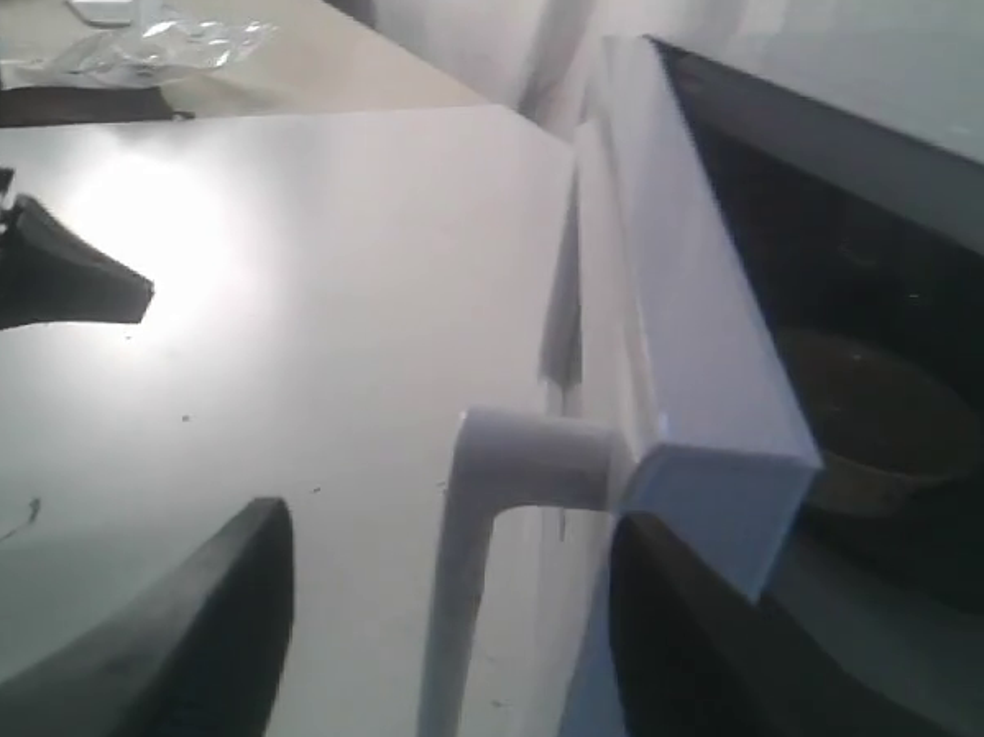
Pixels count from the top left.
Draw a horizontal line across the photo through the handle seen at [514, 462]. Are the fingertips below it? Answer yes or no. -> Yes.
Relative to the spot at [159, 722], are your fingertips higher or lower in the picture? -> In the picture, the fingertips appear higher than the spot at [159, 722].
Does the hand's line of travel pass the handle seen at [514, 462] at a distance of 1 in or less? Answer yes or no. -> yes
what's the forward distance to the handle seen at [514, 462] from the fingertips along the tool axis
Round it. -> 4 cm in the pointing direction.
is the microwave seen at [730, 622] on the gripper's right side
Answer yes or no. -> yes
